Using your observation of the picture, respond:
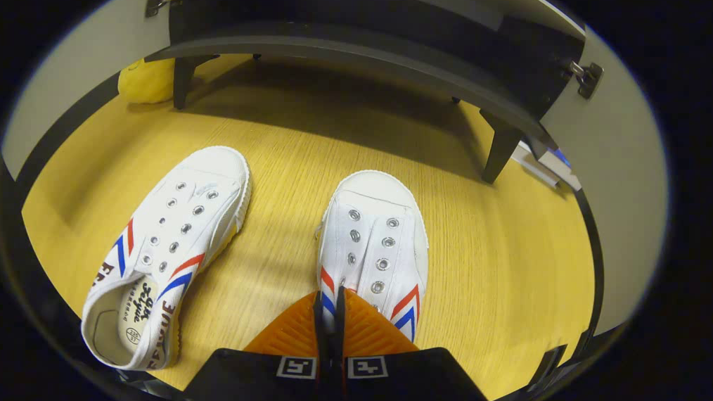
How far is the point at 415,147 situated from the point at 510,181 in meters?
0.18

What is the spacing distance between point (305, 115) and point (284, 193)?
0.422 ft

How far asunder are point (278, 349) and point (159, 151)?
0.25 m

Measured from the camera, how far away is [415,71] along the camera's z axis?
0.15 meters

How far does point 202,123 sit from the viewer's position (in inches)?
8.22

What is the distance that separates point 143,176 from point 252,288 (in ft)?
0.59

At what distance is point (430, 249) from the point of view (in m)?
0.19

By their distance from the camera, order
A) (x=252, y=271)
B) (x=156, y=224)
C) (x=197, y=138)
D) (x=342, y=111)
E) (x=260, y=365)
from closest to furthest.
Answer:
(x=260, y=365) → (x=156, y=224) → (x=252, y=271) → (x=197, y=138) → (x=342, y=111)

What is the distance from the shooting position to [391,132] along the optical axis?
0.891ft

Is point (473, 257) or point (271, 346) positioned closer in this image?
point (271, 346)

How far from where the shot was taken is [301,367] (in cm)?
5.8

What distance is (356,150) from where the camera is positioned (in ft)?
0.78

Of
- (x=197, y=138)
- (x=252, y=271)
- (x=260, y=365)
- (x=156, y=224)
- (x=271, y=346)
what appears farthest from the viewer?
(x=197, y=138)

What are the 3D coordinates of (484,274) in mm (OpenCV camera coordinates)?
(132, 83, 189)

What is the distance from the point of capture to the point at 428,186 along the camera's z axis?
0.23 metres

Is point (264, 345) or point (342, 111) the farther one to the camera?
point (342, 111)

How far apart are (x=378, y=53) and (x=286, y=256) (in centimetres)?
21.0

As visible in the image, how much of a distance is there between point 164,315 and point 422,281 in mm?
162

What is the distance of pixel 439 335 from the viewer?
0.475 feet

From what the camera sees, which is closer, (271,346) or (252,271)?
(271,346)

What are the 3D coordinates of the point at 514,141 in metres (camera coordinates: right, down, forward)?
(0.195, -0.081, 0.215)

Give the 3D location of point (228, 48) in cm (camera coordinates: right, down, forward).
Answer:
(-11.2, -16.2, 13.5)

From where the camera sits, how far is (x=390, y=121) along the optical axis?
286mm
